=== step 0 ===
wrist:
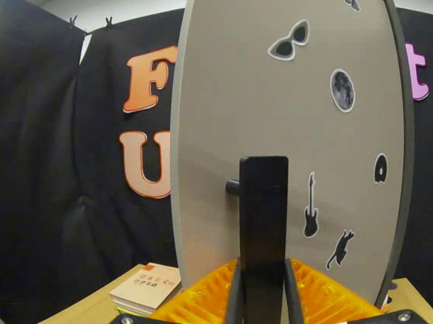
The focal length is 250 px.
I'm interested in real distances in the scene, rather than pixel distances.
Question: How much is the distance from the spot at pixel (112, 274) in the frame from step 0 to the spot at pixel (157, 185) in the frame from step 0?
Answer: 10.1 centimetres

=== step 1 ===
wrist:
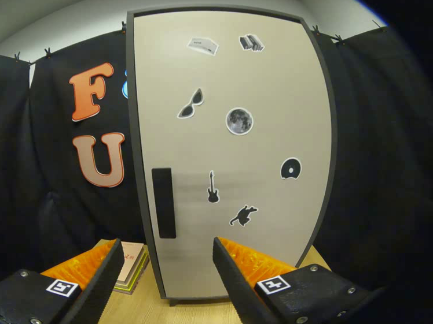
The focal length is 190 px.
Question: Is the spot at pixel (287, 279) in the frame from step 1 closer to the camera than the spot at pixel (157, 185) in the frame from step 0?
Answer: yes

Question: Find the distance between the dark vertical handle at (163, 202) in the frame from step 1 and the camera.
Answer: 28.8 centimetres

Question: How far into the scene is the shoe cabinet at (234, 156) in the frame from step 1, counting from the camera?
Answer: 28.5 centimetres

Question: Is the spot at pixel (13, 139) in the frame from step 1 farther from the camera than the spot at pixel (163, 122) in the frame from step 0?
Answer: yes

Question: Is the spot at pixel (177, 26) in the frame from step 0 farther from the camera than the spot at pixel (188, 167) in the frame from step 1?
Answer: no

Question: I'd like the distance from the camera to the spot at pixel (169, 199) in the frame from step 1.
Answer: 28.8 centimetres

